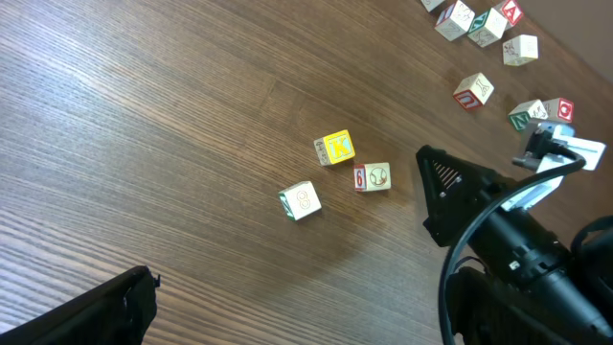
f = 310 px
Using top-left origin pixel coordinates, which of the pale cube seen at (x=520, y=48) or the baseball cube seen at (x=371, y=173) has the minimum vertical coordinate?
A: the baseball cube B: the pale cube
B: the pale cube
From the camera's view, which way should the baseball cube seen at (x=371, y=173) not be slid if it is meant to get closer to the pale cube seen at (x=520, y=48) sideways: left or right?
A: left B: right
A: left
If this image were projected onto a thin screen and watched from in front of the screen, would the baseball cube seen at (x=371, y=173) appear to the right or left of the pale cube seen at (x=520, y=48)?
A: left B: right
A: left
